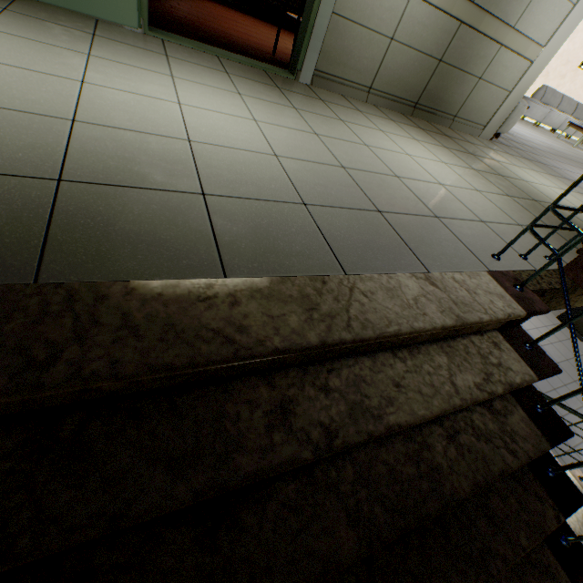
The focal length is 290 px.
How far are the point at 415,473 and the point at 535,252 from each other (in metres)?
1.86

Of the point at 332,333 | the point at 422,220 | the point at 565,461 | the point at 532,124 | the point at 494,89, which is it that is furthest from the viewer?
the point at 532,124

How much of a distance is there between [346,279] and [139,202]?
850 millimetres

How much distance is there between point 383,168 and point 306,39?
1.95 m

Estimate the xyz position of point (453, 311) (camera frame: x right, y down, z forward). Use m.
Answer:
(0.71, 0.09, 1.27)

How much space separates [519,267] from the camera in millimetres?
1815

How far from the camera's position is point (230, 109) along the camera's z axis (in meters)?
2.04

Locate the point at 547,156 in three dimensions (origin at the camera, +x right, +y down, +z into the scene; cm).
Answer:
(529, -279, 601)

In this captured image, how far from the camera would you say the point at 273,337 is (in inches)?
34.8

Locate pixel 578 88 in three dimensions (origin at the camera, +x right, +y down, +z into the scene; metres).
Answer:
(10.98, -7.75, 11.14)

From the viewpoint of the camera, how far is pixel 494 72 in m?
4.01

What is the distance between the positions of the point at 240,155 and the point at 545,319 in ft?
35.0

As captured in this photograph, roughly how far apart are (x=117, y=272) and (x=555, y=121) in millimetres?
15577

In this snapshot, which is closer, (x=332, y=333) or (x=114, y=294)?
(x=114, y=294)

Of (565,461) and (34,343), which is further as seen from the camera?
(565,461)

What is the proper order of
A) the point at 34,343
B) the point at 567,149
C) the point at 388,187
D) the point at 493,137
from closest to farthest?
the point at 34,343, the point at 388,187, the point at 493,137, the point at 567,149

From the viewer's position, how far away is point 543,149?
6.52 metres

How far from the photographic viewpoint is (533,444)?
54.1 inches

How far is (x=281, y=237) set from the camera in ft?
4.06

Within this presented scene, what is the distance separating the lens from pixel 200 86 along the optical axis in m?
2.16

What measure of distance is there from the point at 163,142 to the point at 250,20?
229 inches

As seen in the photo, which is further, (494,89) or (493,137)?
(493,137)

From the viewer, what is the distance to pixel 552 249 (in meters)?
1.46
